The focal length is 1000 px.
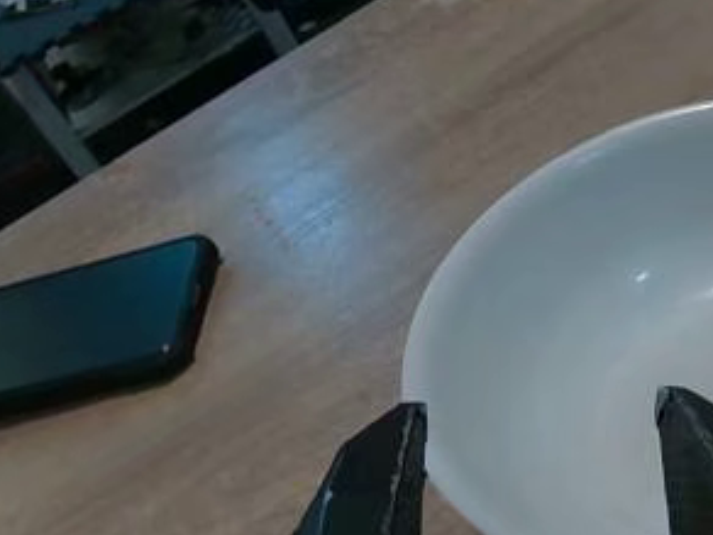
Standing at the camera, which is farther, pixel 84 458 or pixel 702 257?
pixel 84 458

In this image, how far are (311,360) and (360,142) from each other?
127 millimetres

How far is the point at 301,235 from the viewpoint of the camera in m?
0.411

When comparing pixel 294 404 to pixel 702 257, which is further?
pixel 294 404

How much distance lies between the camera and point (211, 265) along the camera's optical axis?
41.8 cm

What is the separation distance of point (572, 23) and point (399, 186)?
0.377 ft

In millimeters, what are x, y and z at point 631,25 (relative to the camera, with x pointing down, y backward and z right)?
(-102, -422, 117)

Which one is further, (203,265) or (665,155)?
(203,265)

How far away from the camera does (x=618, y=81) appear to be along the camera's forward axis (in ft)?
1.300

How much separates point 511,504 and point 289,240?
20.6 centimetres

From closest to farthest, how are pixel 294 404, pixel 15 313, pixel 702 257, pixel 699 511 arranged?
1. pixel 699 511
2. pixel 702 257
3. pixel 294 404
4. pixel 15 313

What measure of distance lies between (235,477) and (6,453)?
0.113 m

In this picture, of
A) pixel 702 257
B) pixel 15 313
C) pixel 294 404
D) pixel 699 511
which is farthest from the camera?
pixel 15 313

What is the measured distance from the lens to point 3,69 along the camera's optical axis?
5.132 ft

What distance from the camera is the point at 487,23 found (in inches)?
18.70

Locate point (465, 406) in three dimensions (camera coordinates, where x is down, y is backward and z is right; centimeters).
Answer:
(3.5, -25.0, 2.8)

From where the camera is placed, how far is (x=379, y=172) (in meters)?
0.421

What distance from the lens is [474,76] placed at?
44.6 cm

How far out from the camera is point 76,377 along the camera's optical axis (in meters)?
0.392

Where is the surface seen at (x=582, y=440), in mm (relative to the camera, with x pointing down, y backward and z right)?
(45, -257, 59)

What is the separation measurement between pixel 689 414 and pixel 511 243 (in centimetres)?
18.7

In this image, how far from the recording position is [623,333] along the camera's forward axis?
27.3 cm

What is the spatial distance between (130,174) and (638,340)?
0.315 metres
